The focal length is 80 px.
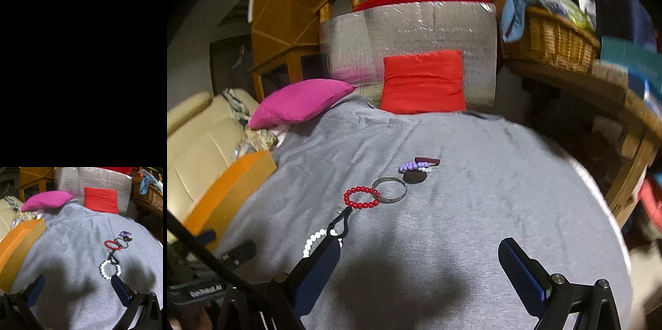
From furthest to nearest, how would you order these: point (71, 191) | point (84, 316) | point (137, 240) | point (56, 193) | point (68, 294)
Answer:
point (71, 191) → point (56, 193) → point (137, 240) → point (68, 294) → point (84, 316)

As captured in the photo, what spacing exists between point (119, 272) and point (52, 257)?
8.38 inches

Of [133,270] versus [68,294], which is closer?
[68,294]

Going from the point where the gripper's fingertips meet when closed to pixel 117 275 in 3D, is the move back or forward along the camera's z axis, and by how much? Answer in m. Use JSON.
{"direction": "back", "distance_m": 0.031}

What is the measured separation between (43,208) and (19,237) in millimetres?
292

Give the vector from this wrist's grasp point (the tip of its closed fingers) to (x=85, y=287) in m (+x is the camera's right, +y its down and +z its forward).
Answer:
(0.018, 0.054, 0.048)

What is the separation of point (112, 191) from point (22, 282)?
3.719ft

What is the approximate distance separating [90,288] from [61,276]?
8.2 centimetres

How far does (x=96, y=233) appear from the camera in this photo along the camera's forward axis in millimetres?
348

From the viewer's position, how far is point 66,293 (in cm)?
16.2

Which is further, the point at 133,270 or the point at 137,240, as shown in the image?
the point at 137,240

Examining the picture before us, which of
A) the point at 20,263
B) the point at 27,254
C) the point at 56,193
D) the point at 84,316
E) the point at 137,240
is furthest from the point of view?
the point at 56,193

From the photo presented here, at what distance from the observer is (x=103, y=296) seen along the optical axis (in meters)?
0.158

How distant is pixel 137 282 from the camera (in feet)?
0.571

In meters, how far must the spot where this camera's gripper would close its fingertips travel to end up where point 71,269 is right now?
0.088

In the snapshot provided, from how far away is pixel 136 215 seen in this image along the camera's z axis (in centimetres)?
86.0

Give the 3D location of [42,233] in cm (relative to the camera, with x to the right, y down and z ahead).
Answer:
(-19.3, -7.8, 34.3)

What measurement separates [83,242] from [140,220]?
3.715 feet

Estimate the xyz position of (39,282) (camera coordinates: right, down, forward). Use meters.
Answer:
(-0.052, 0.042, 0.080)

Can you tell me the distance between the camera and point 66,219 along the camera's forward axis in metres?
0.484

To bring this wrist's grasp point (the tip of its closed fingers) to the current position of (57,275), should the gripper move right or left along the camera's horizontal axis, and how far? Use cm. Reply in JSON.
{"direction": "left", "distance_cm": 5.9}

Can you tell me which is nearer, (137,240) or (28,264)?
(28,264)

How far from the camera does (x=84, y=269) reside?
21.2 cm

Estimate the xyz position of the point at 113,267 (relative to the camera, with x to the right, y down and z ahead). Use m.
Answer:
(0.097, 0.057, 0.214)

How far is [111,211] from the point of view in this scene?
2.401 ft

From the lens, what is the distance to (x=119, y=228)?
411 mm

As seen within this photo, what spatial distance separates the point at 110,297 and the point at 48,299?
0.152 meters
